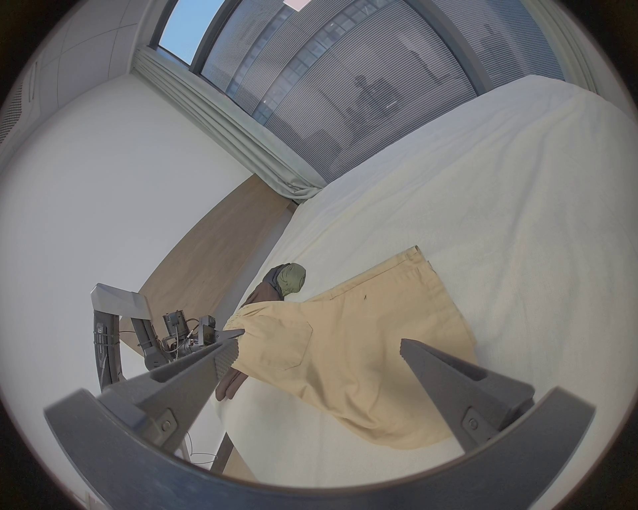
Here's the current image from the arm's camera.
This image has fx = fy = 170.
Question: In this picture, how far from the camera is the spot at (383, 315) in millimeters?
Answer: 251

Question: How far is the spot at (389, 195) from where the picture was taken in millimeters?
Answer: 499

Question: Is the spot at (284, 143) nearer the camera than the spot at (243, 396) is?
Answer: no

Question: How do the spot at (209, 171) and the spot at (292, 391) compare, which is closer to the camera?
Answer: spot at (292, 391)

